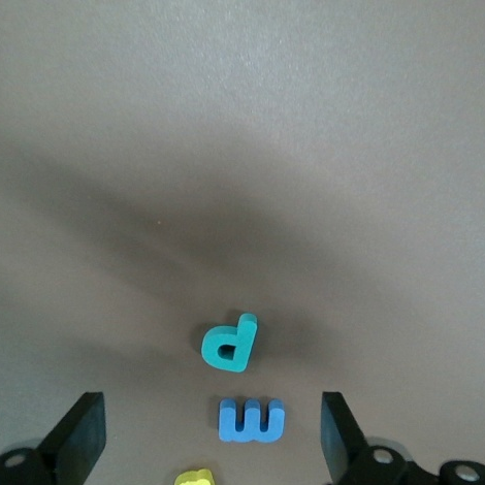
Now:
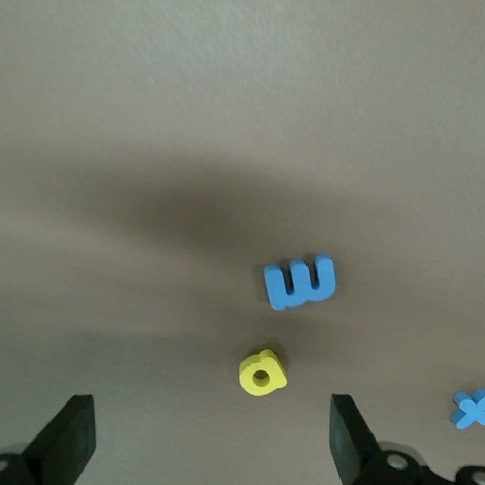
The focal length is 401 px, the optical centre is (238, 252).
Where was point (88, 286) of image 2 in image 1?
[53, 378]
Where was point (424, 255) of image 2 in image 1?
[370, 421]
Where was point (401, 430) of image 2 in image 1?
out of view
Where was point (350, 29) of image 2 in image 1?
[349, 225]
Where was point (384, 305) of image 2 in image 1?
[323, 455]
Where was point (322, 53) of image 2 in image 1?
[319, 238]
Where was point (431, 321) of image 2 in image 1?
hidden
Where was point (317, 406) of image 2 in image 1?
out of view
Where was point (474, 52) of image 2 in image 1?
[452, 268]
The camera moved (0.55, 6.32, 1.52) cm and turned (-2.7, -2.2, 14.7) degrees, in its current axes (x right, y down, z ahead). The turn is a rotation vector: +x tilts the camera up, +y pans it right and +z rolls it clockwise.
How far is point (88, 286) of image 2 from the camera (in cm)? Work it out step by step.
Match in image 1: (53, 378)
Lens distortion: small
Without the rotation = (53, 378) rotated by (2.7, 2.2, -14.7) degrees = (108, 395)
Disparity in y = 395 - 286 = 109 px
Pixels from centre = 395 - 252 = 143 px
Depth = (focal length * move down - pixels from centre * move ahead) / disparity = (401 * 6.32 - 143 * 1.52) / 109 = (2534.32 - 217.36) / 109 = 2316.96 / 109 = 21.3 cm
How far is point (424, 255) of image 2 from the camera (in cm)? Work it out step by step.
Match in image 1: (370, 421)
Lens distortion: small
Without the rotation = (370, 421) rotated by (2.7, 2.2, -14.7) degrees = (421, 361)
Disparity in y = 361 - 255 = 106 px
Pixels from centre = 361 - 252 = 109 px
Depth = (focal length * move down - pixels from centre * move ahead) / disparity = (401 * 6.32 - 109 * 1.52) / 106 = (2534.32 - 165.68) / 106 = 2368.64 / 106 = 22.3 cm
